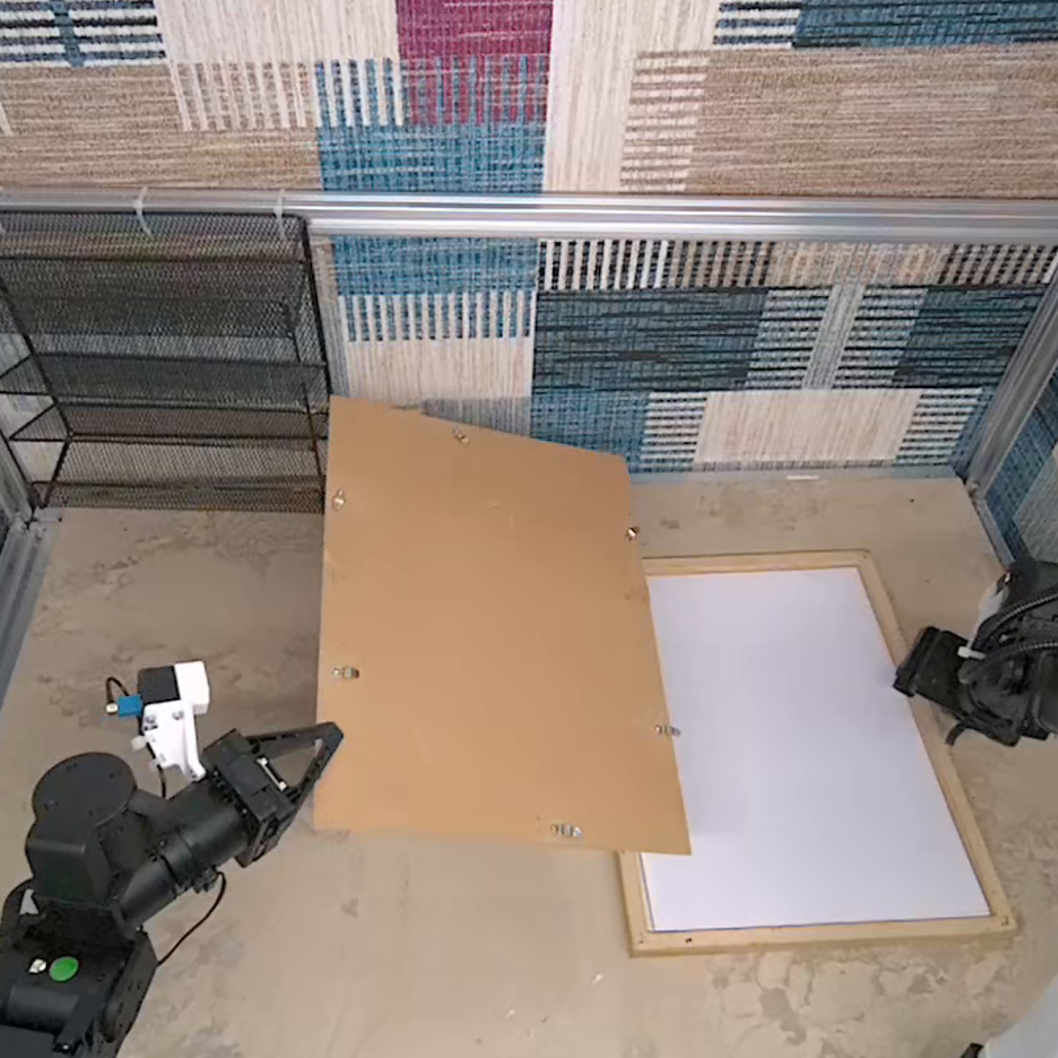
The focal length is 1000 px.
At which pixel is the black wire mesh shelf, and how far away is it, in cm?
(84, 325), 108.3 cm
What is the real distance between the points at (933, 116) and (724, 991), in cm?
81.6
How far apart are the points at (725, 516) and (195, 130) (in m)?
0.715
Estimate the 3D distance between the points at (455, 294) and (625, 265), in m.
0.183
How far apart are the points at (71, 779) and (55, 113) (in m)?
0.639
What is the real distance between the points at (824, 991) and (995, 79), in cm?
82.5
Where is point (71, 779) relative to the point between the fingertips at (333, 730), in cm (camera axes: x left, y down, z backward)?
13.2, 0.4, 15.8
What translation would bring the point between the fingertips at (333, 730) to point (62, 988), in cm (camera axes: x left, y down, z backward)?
12.8, 11.7, 18.0
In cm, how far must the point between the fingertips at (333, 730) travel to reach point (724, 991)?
41.5
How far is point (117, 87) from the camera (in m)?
0.884
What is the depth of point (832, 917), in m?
0.878
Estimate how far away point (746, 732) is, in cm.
99.7
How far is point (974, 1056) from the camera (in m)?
0.684
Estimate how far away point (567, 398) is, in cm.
119.1
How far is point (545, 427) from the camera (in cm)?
122.4
